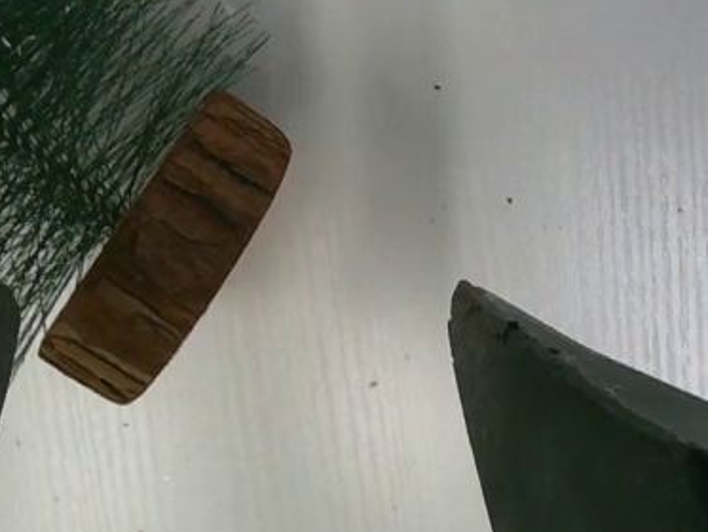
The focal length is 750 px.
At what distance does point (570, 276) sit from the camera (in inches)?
8.83

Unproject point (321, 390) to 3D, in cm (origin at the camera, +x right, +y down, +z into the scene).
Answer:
(-1.1, 3.9, 24.1)

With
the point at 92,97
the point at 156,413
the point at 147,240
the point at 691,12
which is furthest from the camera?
the point at 156,413

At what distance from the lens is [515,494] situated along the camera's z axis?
0.12m

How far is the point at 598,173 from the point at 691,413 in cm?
13.4

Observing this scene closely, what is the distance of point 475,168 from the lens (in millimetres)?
221

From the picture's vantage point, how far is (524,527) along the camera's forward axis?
0.12 m

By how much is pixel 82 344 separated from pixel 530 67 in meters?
0.14

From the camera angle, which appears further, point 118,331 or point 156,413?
point 156,413

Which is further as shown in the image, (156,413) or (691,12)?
(156,413)

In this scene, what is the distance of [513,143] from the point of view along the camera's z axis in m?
0.22

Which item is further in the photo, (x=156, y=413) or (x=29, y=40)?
(x=156, y=413)

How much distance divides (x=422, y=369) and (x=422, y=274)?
0.03 metres

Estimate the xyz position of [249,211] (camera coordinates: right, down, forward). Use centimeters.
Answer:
(-2.3, -1.2, 16.5)

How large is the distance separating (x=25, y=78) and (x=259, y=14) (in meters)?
0.08

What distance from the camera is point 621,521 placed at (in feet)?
0.29

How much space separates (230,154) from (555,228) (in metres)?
0.10

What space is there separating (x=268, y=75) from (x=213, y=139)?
6.4 cm

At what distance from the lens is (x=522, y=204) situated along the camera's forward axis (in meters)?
0.22

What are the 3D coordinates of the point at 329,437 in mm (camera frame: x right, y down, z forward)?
(-9, 54, 243)

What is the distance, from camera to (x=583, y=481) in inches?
3.88

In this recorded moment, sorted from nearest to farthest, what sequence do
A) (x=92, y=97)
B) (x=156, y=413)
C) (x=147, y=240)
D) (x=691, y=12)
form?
(x=147, y=240), (x=691, y=12), (x=92, y=97), (x=156, y=413)

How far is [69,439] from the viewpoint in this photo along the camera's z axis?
256mm
